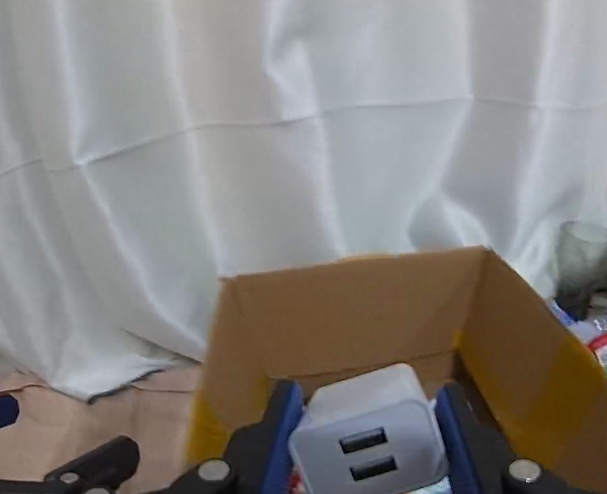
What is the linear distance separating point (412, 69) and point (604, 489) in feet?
1.31

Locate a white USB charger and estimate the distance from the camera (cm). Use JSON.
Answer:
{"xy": [364, 445], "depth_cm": 9.6}

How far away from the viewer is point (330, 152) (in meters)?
0.37

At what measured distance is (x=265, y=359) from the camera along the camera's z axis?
1.315 feet

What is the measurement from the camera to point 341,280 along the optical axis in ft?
1.21

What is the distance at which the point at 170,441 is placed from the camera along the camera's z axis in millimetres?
397

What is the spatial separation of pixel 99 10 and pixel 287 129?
22.2 cm

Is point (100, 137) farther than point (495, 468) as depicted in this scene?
Yes

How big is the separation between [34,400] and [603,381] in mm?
652

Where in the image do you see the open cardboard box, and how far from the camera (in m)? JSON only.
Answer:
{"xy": [535, 368], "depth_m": 0.268}

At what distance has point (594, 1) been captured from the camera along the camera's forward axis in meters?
0.32

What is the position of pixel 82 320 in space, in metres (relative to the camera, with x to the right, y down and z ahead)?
(-0.302, 0.089, 0.490)

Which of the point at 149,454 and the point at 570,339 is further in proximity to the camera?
the point at 149,454

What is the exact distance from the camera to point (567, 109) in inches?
14.70

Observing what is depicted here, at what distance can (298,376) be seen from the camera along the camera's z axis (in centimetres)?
41.2

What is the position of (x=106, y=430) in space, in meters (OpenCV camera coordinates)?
(-0.246, 0.209, 0.419)

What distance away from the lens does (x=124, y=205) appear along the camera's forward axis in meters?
0.37

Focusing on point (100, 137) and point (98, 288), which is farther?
point (98, 288)

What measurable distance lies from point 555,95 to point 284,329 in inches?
15.00
